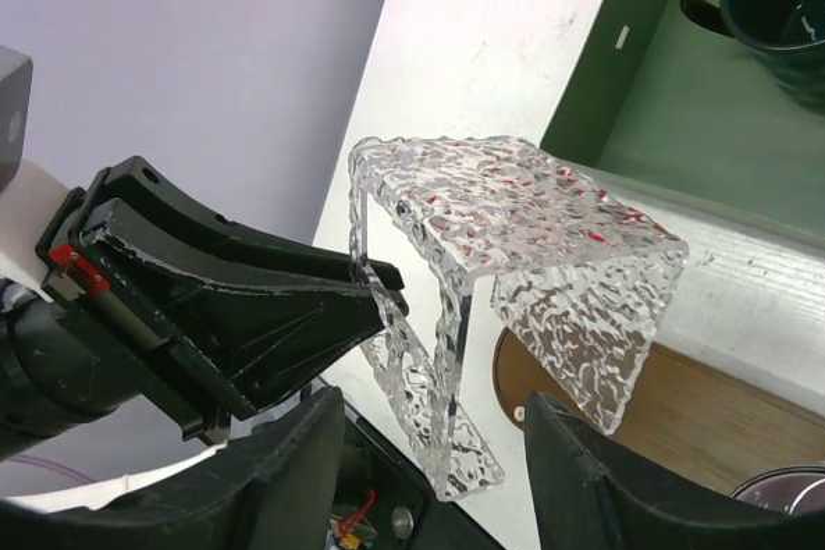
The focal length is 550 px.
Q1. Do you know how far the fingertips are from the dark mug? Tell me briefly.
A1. Around 24.9 cm, I'd say.

